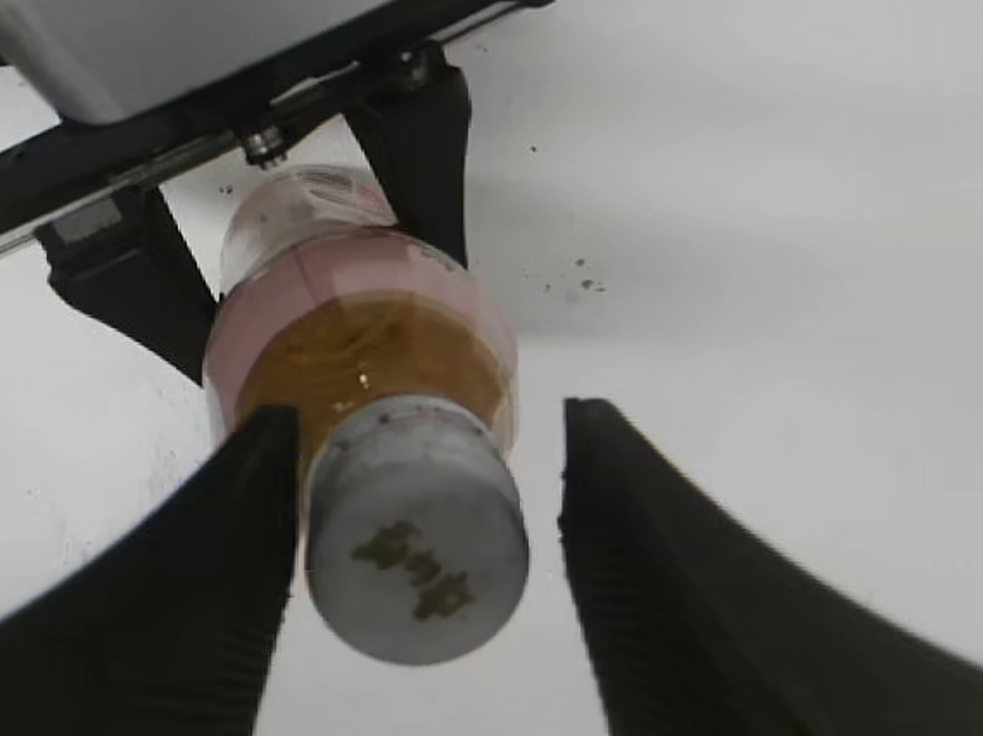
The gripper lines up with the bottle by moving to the left.
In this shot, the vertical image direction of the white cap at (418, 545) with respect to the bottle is down.
